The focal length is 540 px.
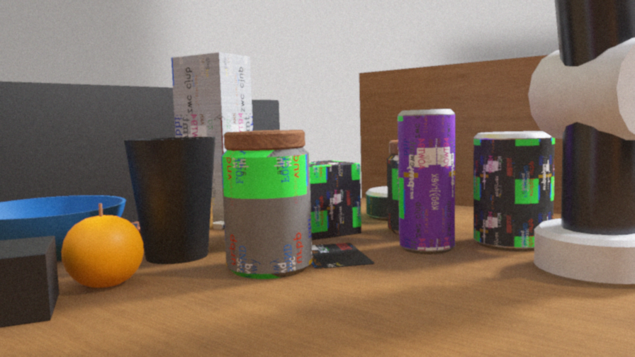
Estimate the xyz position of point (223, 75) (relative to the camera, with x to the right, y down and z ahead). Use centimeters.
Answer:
(-11.4, -12.5, 65.8)

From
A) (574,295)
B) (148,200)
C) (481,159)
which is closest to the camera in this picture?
(574,295)

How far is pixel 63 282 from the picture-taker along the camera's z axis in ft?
1.468

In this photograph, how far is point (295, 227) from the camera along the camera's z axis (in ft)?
1.440

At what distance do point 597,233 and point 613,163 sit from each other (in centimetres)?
5.4

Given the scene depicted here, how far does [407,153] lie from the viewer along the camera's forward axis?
50.0cm

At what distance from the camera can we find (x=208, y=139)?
0.497 m

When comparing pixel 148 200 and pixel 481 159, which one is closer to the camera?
pixel 148 200

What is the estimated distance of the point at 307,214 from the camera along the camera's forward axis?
1.487 feet

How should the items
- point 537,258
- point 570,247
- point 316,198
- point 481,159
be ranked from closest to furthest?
point 570,247
point 537,258
point 481,159
point 316,198

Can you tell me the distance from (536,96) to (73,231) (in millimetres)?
380

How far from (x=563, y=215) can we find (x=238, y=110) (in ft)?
1.332

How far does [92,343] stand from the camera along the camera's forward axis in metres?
0.319

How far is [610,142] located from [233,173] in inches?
11.27

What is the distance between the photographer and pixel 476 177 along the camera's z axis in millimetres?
527

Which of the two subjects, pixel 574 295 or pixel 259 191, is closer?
pixel 574 295

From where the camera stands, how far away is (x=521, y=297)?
1.242ft

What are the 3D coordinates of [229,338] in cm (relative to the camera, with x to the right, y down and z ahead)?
(-5.2, 9.5, 32.0)

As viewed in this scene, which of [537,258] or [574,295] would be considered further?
[537,258]

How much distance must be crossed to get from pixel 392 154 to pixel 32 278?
36.9 cm

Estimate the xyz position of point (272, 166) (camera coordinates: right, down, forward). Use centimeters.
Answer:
(-3.5, -1.0, 42.5)

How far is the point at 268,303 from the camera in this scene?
1.248 feet

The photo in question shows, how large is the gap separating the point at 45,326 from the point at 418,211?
31.5 centimetres
